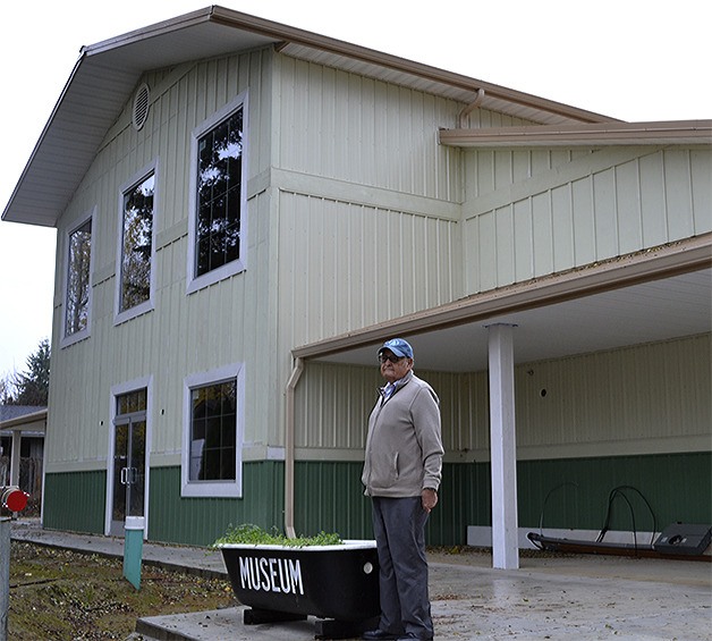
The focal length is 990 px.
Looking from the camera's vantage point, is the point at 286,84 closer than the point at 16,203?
Yes

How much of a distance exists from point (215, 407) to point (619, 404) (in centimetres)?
518

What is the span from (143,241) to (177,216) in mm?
1549

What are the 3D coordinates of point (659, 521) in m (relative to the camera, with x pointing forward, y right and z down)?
(10.81, 3.31, 2.19)

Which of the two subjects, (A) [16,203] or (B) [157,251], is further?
(A) [16,203]

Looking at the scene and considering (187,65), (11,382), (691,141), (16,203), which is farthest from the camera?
(11,382)

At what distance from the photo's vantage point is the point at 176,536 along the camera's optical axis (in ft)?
45.0

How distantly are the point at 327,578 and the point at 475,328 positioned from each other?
15.8 feet

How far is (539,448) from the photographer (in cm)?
1230

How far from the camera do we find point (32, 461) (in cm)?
3070

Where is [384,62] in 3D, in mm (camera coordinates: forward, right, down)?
(12555, 366, -3261)

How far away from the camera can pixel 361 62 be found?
12617mm

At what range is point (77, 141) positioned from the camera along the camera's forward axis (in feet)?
58.7

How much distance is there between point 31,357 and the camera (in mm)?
67312

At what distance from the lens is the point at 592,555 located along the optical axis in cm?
1114

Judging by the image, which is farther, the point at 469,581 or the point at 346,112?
the point at 346,112

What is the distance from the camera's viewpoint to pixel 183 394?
13906 millimetres

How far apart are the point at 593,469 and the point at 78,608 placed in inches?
245

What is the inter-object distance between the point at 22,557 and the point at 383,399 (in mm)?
8548

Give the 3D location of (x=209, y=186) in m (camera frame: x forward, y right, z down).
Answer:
(13.89, -2.06, -1.88)

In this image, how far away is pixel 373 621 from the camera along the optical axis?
5547 mm

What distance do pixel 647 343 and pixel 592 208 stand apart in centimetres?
168

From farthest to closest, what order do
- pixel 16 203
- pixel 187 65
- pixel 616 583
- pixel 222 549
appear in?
pixel 16 203
pixel 187 65
pixel 616 583
pixel 222 549
